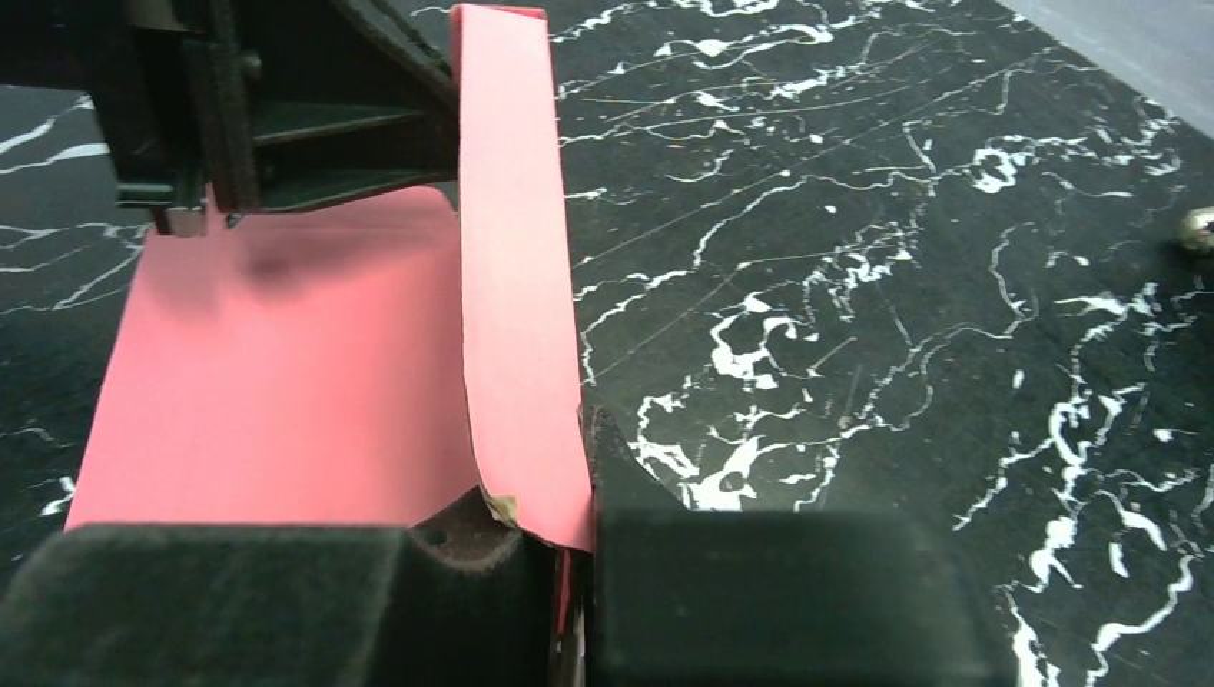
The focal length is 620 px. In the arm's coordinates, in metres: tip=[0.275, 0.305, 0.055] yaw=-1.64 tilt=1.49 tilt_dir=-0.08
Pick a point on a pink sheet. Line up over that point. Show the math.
Pink sheet: pixel (520, 329)
Where the gripper would land: (557, 489)
Offset right in the image ≈ -0.016 m
Offset up in the image ≈ -0.007 m (measured parallel to the ground, though from here the point appears above the landing spot)
Image right, in the arm's axes = (cos(yaw), sin(yaw)) = (cos(-1.64), sin(-1.64)) = (-0.069, -0.998)
Image up, in the arm's axes = (-sin(yaw), cos(yaw)) = (0.998, -0.069)
Move = offset right · image right + offset up · image up = -0.016 · (-0.069, -0.998) + (-0.007) · (0.998, -0.069) = (-0.006, 0.016) m
Goal = tip + move = (0.275, 0.305) + (-0.006, 0.016) = (0.269, 0.321) m
Length of the move = √((-0.006)² + 0.016²) = 0.017 m
Lined up to begin with (within 0.02 m)? 0.017 < 0.02, so yes
